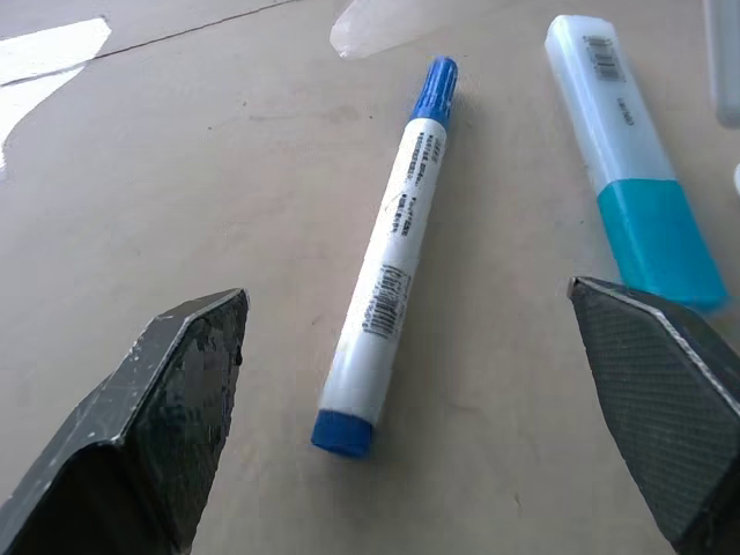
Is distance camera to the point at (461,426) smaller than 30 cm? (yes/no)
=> yes
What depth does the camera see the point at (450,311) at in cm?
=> about 12.2 cm
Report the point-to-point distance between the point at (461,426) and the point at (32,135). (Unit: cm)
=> about 17.2 cm
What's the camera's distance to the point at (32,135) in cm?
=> about 15.8 cm
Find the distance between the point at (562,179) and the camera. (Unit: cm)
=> about 14.7 cm
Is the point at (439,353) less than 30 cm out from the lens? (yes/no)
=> yes
